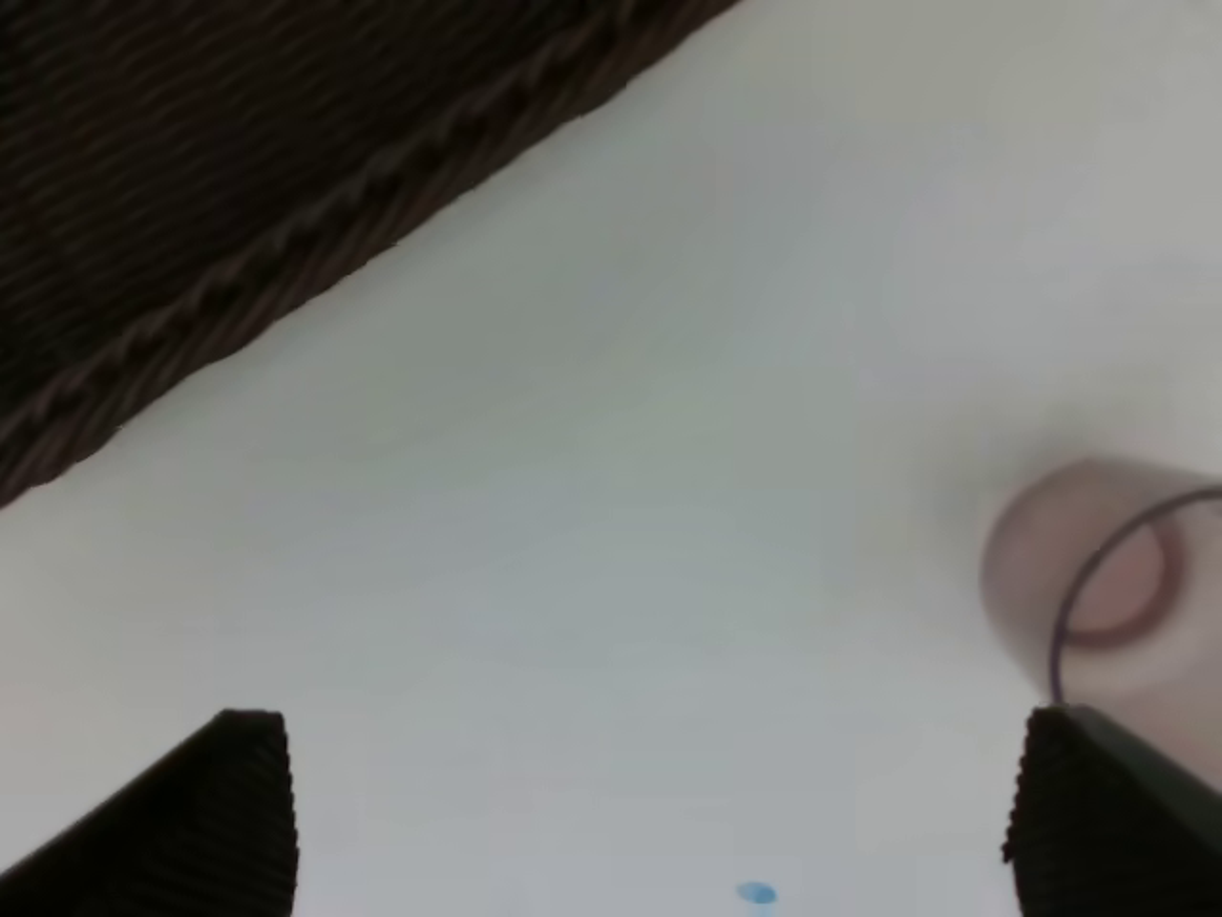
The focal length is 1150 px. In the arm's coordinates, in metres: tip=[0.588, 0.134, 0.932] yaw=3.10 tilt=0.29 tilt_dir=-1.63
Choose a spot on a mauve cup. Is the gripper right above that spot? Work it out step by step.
Mauve cup: at (1098, 602)
Where the gripper would land: (627, 489)
Offset right in the image ~ 0.125 m
Offset up in the image ~ -0.030 m
Image right, in the arm's axes = (cos(yaw), sin(yaw)) = (cos(3.10), sin(3.10)) = (-0.999, 0.042)
Image up, in the arm's axes = (-sin(yaw), cos(yaw)) = (-0.042, -0.999)
Move = offset right * image right + offset up * image up = 0.125 * (-0.999, 0.042) + (-0.030) * (-0.042, -0.999) = (-0.124, 0.035) m
Target = tip + move = (0.588, 0.134) + (-0.124, 0.035) = (0.464, 0.169) m
Distance to move = sqrt((-0.124)**2 + 0.035**2) = 0.129 m
Lined up (within 0.02 m)? 0.129 >= 0.02, so no
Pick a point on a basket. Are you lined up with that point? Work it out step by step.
Basket: at (231, 191)
Where the gripper would land: (627, 489)
Offset right in the image ~ -0.109 m
Offset up in the image ~ 0.083 m
Image right, in the arm's axes = (cos(yaw), sin(yaw)) = (cos(3.10), sin(3.10)) = (-0.999, 0.042)
Image up, in the arm's axes = (-sin(yaw), cos(yaw)) = (-0.042, -0.999)
Move = offset right * image right + offset up * image up = -0.109 * (-0.999, 0.042) + 0.083 * (-0.042, -0.999) = (0.105, -0.087) m
Target = tip + move = (0.588, 0.134) + (0.105, -0.087) = (0.693, 0.047) m
Distance to move = sqrt(0.105**2 + (-0.087)**2) = 0.136 m
Lined up (within 0.02 m)? 0.136 >= 0.02, so no
